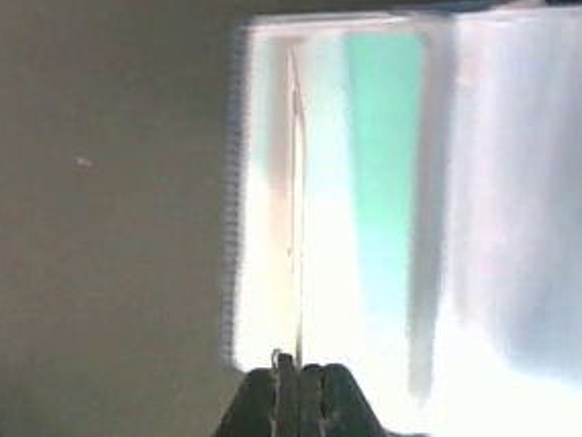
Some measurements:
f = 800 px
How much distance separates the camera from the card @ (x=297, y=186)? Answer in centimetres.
20.5 centimetres
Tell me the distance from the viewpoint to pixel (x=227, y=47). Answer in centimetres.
23.9 centimetres
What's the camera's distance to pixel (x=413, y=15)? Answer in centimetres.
17.9 centimetres
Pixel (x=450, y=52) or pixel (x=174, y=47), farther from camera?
pixel (x=174, y=47)
